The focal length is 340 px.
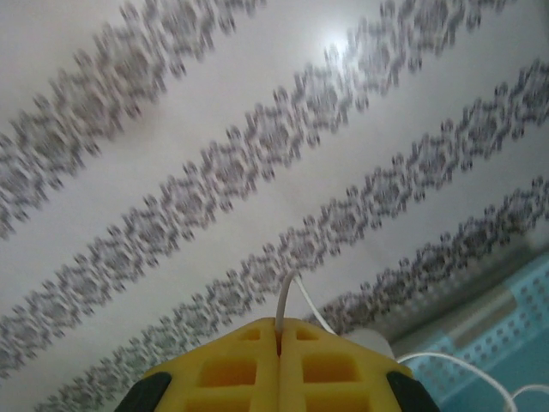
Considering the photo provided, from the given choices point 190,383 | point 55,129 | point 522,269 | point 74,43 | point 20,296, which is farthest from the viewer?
point 20,296

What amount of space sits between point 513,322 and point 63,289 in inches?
20.49

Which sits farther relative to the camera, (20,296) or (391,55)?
(20,296)

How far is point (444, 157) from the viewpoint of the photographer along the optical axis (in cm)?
36.9

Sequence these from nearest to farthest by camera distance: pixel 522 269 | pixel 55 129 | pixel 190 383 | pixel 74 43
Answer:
pixel 190 383 → pixel 74 43 → pixel 55 129 → pixel 522 269

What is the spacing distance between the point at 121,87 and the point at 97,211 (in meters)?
0.14

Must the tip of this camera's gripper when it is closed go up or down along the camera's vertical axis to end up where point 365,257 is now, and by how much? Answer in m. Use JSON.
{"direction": "down", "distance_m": 0.026}

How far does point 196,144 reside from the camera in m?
0.34

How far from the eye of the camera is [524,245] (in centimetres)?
43.6

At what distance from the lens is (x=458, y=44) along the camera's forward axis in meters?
0.31

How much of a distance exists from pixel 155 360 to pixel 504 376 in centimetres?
43.9

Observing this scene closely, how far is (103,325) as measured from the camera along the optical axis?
17.55 inches

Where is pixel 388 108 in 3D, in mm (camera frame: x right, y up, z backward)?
(114, 102, -339)

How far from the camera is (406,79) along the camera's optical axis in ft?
1.07

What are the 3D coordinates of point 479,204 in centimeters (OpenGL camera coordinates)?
(24.5, 0.6, -40.2)

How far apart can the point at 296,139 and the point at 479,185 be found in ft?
0.74

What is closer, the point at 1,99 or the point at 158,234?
the point at 1,99

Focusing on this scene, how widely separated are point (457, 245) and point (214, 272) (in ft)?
1.02

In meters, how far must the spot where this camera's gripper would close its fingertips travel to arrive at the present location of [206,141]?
0.28

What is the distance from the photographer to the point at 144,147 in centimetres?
33.9

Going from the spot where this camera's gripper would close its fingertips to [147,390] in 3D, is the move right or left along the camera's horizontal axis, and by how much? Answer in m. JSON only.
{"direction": "left", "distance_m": 0.023}

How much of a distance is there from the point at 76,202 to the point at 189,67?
0.626 ft

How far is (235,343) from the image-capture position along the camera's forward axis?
2.97 inches

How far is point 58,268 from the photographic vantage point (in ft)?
1.31

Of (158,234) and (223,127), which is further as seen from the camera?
(158,234)

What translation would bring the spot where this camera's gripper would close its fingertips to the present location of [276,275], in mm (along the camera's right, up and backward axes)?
(2, -49, -336)

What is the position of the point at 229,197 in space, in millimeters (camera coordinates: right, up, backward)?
(-50, 13, -373)
